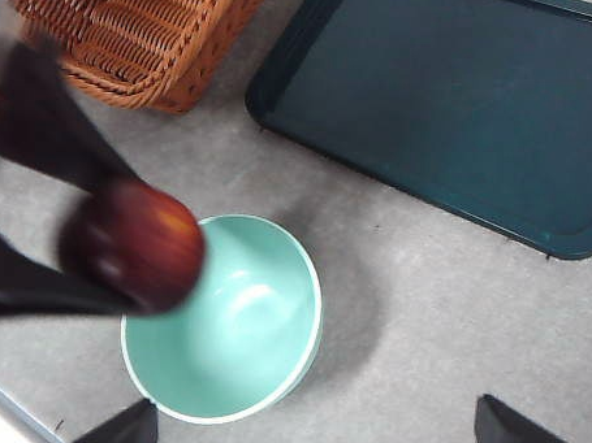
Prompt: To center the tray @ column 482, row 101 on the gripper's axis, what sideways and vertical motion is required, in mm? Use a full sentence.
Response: In the gripper's own frame, pointing the fingers straight at the tray @ column 482, row 101 calls for a shift of 107 mm to the right and 39 mm up.

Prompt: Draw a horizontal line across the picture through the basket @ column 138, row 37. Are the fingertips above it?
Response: No.

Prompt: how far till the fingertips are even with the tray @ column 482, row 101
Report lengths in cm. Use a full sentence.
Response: The forward offset of the tray @ column 482, row 101 from the gripper's fingertips along the gripper's pointing direction is 29.0 cm.

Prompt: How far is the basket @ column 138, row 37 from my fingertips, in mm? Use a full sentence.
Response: The gap from the gripper tips to the basket @ column 138, row 37 is around 442 mm.

